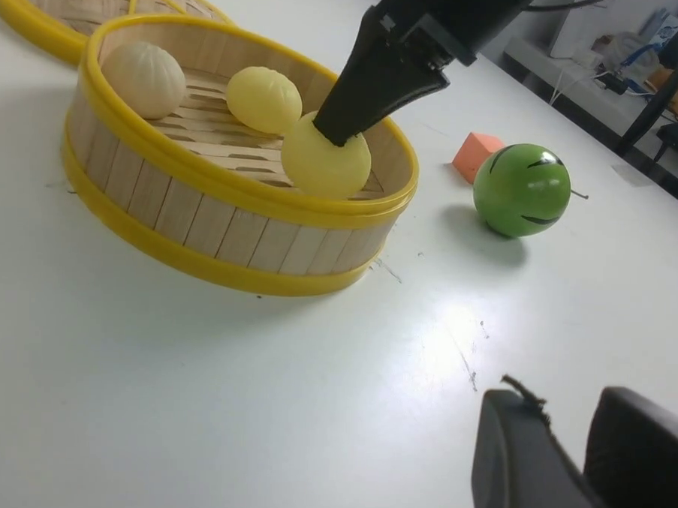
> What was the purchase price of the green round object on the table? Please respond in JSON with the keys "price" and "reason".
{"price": null, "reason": "The purchase price cannot be determined from the photo."}
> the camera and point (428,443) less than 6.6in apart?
no
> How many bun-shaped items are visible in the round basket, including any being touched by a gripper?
Three bun-shaped items.
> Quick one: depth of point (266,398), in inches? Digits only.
12.9
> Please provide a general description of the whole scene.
A round, bamboo-style steamer basket with yellow rims stands on a white tabletop and holds pale bun-shaped items, one of which is in contact with a black gripper. To the right are a green round object with dark markings and an orange block. Further dark gripper parts appear at the lower right edge, and assorted clutter with cables is visible in the background.
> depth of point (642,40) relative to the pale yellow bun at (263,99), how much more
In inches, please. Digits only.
49.5
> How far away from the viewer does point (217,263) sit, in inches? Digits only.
14.6
